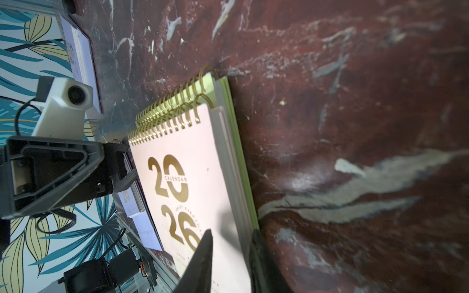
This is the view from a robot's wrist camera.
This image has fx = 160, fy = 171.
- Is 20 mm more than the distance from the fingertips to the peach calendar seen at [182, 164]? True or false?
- False.
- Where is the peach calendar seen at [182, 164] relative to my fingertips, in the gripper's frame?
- Left: 34 mm / up: 24 mm / forward: 34 mm.
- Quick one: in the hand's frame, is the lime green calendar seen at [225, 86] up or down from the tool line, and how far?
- Up: 72 mm.
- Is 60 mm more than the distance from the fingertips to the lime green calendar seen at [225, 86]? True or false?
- False.
